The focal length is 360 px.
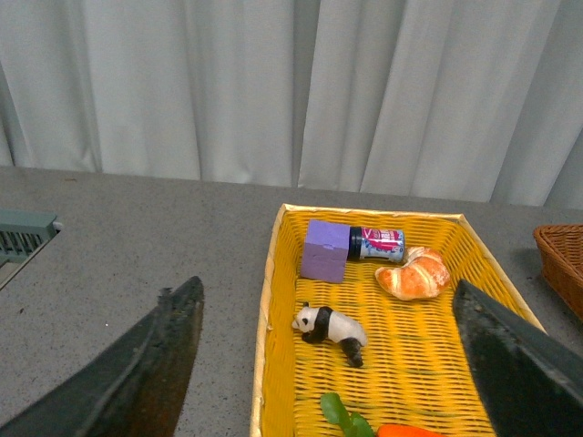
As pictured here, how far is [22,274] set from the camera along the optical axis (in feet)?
1.600

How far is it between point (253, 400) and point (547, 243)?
0.461m

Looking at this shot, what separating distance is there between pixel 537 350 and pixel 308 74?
62.2cm

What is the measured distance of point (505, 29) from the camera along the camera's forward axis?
0.565 m

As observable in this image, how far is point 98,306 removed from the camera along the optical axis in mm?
449

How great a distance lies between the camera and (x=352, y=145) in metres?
0.685

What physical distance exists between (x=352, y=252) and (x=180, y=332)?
0.454 m

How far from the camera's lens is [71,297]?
458mm

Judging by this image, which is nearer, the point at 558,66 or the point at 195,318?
the point at 195,318

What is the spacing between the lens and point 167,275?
50.3cm

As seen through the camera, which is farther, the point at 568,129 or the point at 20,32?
the point at 568,129

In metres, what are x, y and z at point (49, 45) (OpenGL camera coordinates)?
(-0.413, 0.305, -0.615)

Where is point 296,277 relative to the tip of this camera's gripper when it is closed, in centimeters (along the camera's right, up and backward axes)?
(-0.3, -5.5, -40.3)

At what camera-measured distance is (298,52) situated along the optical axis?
60.8 cm

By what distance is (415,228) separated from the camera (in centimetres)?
55.8

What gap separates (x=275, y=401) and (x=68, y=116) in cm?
65.7

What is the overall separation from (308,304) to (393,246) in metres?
0.152

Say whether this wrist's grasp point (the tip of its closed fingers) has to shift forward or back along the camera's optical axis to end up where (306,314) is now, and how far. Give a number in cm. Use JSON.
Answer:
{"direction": "forward", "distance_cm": 30.0}

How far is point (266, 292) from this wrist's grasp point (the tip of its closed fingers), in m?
0.293

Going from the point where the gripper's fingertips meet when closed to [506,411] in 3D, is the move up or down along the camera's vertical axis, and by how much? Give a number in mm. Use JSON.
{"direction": "down", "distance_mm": 22}

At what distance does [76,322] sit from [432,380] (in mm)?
408

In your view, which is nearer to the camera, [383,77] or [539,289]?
[539,289]

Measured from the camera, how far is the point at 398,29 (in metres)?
0.576

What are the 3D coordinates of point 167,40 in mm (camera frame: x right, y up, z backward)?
(-203, 301, -591)

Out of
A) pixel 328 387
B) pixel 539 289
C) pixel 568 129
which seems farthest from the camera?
pixel 568 129

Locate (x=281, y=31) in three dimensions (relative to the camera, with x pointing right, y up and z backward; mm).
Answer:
(-16, 307, -576)

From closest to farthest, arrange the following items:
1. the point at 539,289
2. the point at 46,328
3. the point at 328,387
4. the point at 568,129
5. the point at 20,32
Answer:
1. the point at 328,387
2. the point at 46,328
3. the point at 539,289
4. the point at 20,32
5. the point at 568,129
